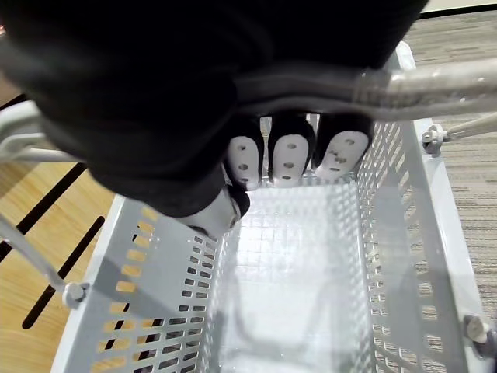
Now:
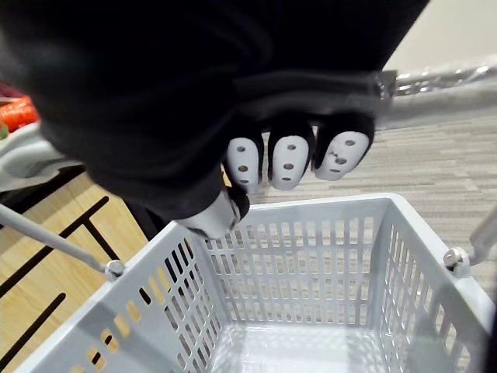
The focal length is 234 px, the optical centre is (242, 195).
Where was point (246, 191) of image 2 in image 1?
on the gripper
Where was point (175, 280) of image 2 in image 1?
hidden
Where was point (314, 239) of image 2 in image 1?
hidden
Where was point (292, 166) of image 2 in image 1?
on the gripper
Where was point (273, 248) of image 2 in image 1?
hidden
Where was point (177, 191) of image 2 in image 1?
on the gripper
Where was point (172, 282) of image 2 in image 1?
hidden
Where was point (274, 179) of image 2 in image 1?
on the gripper
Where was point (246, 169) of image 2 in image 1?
on the gripper
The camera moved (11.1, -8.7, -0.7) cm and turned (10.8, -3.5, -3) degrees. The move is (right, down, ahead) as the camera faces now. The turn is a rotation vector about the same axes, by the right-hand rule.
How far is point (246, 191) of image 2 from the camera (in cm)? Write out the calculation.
Same point in image 1: it moves with the camera, so can't triangulate
Depth ≈ 10.8 cm
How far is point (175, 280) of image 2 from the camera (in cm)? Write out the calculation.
Same point in image 1: hidden, so can't triangulate
Depth ≈ 26.5 cm
